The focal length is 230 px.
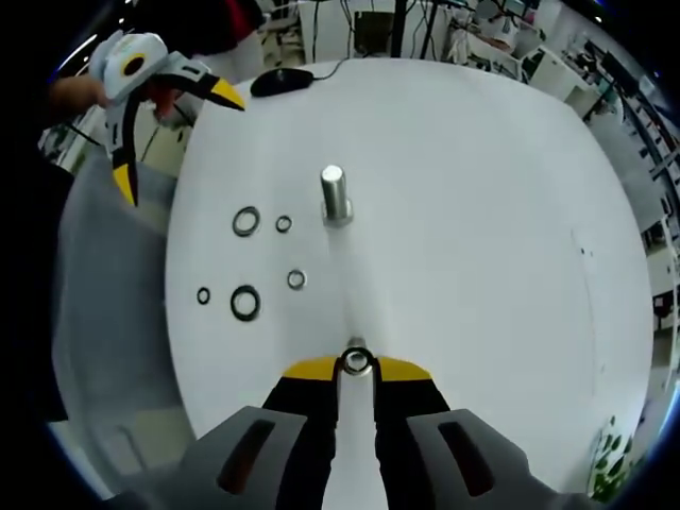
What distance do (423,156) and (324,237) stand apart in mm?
157

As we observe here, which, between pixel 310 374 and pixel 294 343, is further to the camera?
pixel 294 343

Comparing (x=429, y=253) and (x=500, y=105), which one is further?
(x=500, y=105)

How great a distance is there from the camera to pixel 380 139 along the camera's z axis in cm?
25.0

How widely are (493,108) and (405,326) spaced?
1.371ft

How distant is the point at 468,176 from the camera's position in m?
0.235

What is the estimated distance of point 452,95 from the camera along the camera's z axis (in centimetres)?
28.7

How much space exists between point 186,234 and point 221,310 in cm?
11.0

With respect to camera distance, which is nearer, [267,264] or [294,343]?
[294,343]

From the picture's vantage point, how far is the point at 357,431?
16.3cm

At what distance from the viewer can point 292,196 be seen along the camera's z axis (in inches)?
9.02

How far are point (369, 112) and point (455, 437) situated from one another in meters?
0.342

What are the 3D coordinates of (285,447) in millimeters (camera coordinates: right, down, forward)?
(-16, 47, 41)

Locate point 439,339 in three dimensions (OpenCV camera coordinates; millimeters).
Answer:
(84, 73, 185)

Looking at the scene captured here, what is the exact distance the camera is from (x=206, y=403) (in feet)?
0.553

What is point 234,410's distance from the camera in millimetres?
168

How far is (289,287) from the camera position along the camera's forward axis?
20.2 cm
